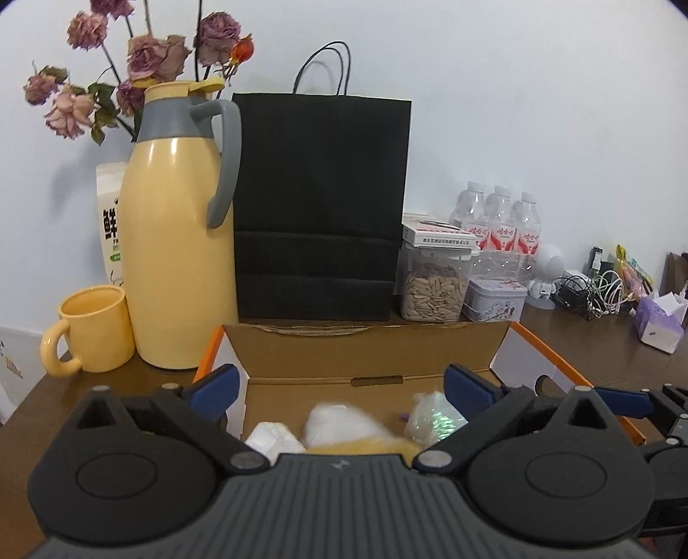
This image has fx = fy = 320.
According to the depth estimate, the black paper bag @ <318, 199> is 425 mm from the camera.
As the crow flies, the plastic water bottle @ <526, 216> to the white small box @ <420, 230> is 291 mm.
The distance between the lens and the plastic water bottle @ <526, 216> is 537 mm.
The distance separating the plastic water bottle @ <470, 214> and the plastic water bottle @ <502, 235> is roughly 72 mm.
